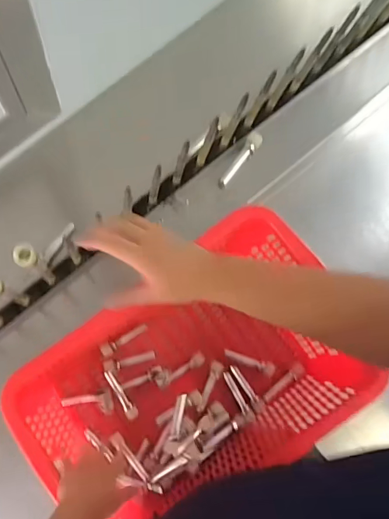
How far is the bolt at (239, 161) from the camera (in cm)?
67.3
